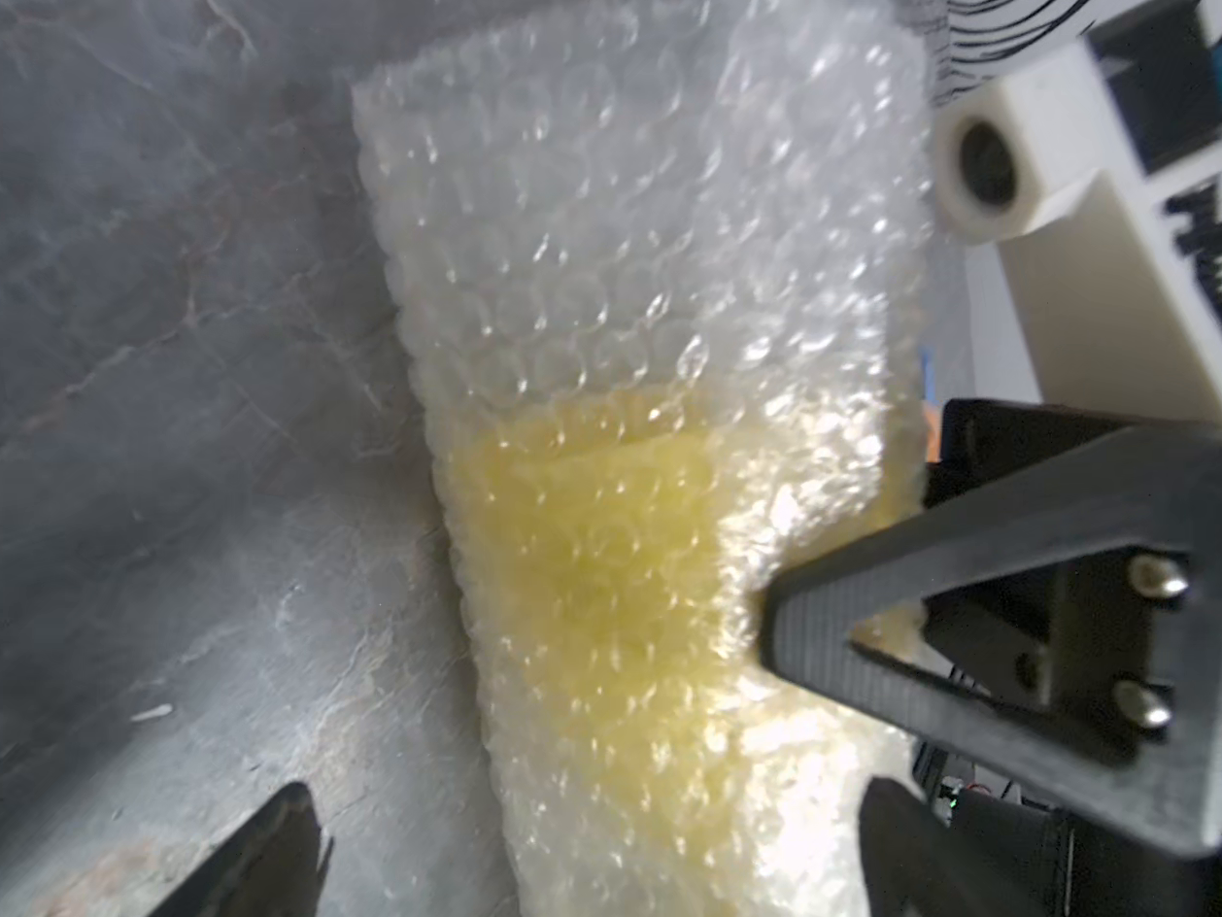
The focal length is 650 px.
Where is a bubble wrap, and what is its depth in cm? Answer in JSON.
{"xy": [641, 170], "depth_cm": 10.1}
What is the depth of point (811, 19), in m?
0.100
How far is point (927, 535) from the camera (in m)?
0.111
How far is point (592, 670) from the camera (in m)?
0.120
